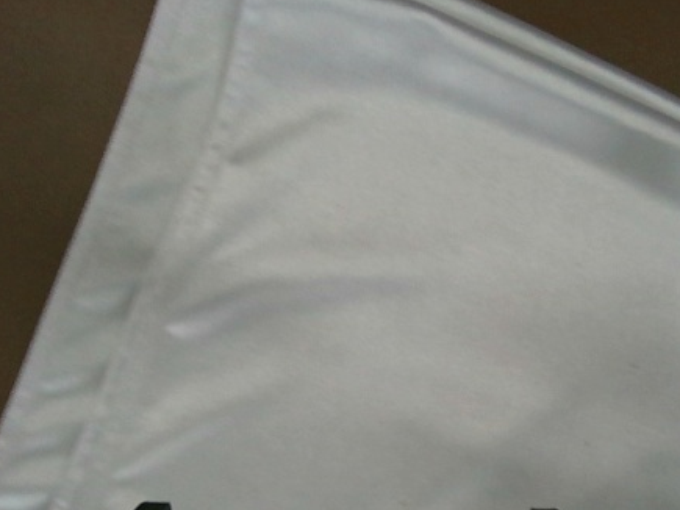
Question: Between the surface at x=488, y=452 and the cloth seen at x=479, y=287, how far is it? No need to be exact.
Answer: 3 inches

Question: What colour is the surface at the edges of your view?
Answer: The surface is dark brown.

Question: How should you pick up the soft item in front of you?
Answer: Pinch it gently by an edge or corner and lift slowly so that it doesn't bunch up.

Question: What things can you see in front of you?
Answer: A hemmed cloth, a brown surface

